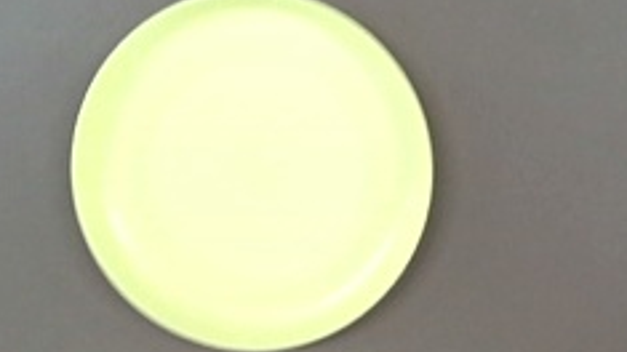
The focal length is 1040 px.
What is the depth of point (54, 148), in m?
0.548
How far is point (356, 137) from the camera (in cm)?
53.7
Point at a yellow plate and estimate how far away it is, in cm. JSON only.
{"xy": [252, 158], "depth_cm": 54.1}
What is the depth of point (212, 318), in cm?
55.5
